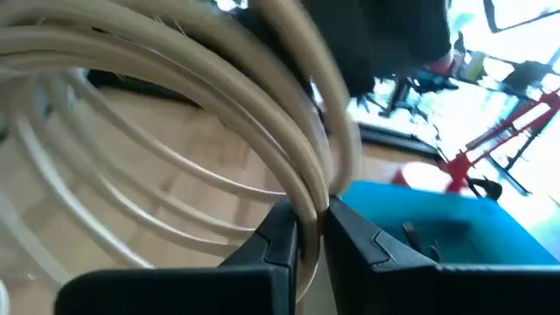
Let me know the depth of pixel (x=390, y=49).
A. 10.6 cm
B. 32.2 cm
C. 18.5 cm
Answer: A
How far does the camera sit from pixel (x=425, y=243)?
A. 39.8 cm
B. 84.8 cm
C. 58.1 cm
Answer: A
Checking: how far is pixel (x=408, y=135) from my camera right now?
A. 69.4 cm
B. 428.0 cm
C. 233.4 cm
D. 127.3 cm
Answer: A
